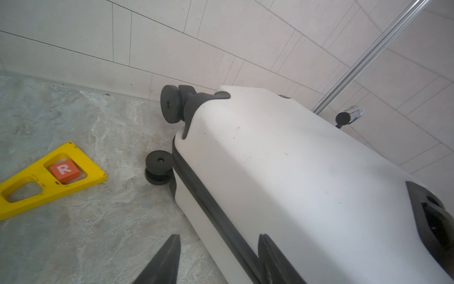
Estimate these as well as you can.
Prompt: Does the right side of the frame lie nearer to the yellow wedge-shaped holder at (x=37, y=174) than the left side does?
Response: no

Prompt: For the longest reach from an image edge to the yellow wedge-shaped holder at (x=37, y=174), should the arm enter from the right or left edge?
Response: right

